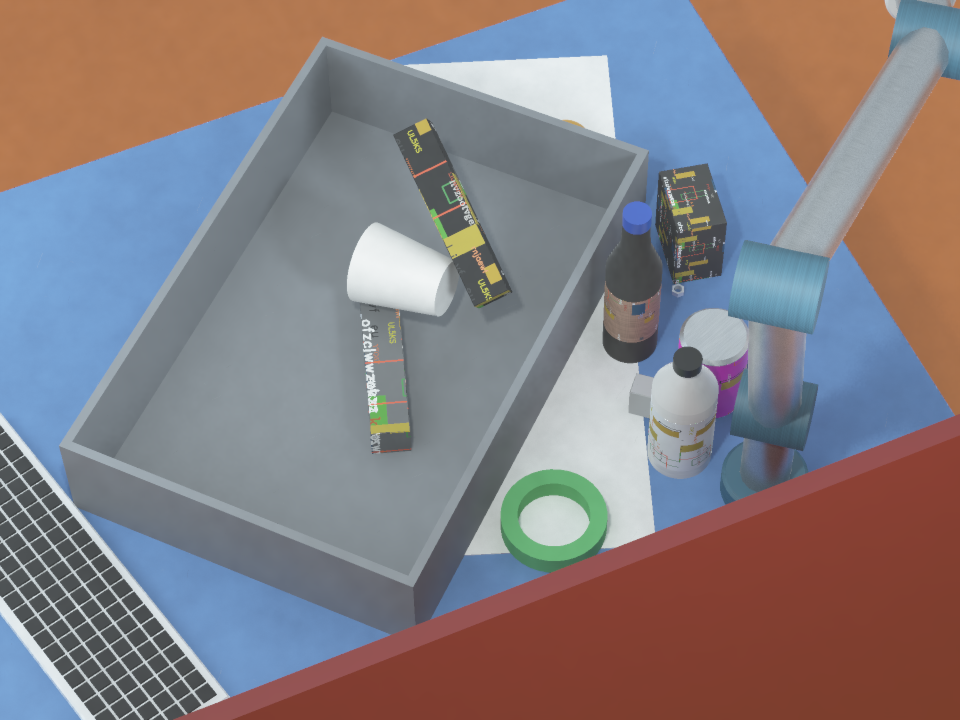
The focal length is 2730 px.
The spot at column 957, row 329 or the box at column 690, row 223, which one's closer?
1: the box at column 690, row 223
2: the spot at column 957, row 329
1
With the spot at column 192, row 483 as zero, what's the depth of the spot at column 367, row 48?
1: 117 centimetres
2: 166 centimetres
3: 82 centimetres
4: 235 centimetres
1
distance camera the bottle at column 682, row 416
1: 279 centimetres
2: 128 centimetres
1
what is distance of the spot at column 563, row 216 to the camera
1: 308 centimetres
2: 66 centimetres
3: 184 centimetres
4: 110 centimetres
1
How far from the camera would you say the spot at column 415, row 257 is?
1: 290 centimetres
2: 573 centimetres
1
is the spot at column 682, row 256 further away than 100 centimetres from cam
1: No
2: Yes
2
